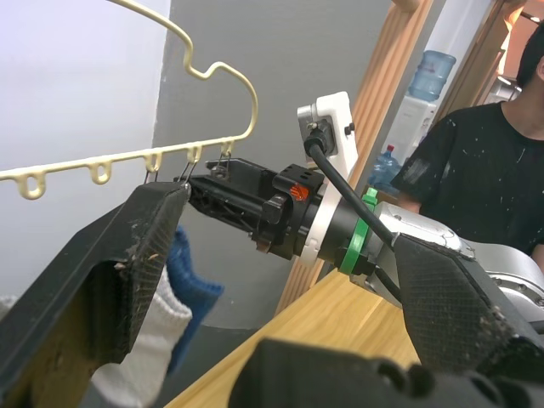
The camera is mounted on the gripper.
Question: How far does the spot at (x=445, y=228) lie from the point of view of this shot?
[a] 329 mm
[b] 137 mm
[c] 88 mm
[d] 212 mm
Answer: d

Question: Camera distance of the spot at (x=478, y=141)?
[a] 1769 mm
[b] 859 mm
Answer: b

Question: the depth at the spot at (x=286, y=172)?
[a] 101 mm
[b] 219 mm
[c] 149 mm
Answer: b

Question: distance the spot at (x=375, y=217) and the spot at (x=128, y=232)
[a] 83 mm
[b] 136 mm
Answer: b

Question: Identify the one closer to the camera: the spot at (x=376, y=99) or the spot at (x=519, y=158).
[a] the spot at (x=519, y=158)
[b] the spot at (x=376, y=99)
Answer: b

